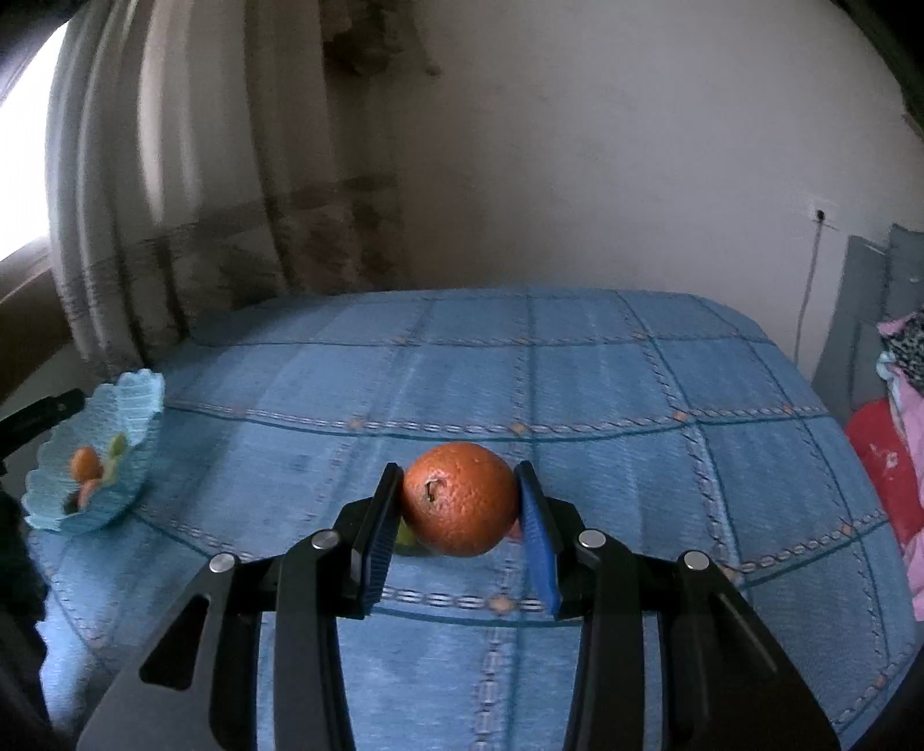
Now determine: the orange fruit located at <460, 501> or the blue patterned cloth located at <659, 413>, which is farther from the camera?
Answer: the blue patterned cloth
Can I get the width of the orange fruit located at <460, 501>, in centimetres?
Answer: 3.5 centimetres
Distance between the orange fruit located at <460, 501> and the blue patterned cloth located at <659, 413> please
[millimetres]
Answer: 213 millimetres
